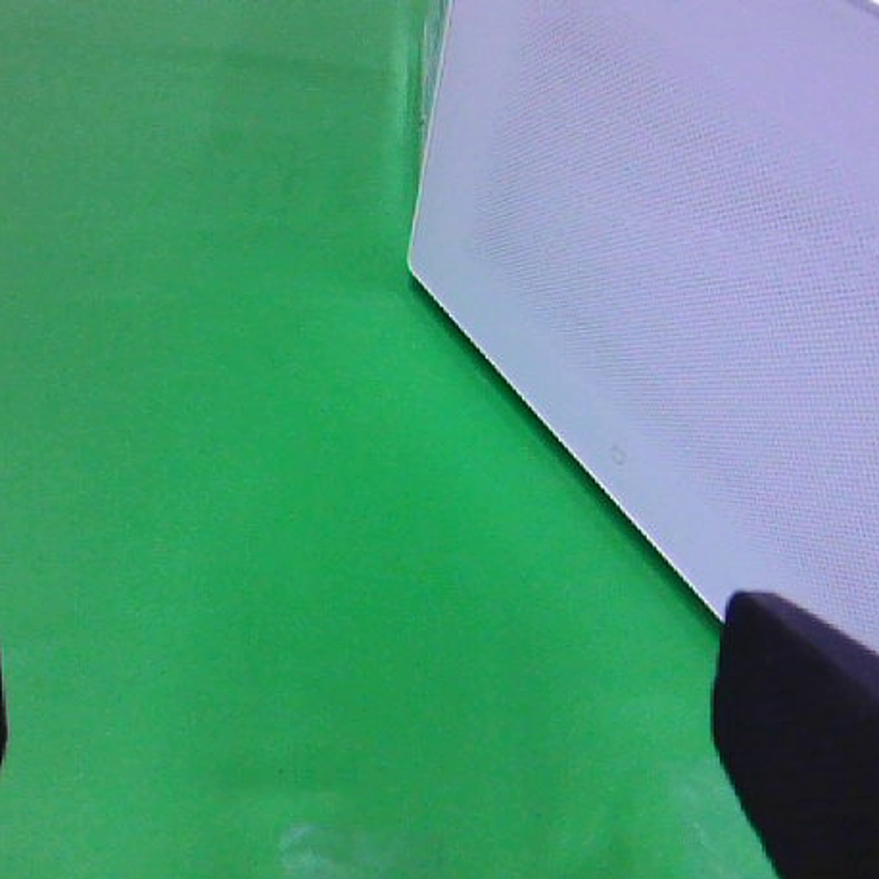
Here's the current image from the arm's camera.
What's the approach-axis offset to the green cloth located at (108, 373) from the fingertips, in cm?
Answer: approx. 36.4 centimeters
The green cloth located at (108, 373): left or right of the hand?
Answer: left
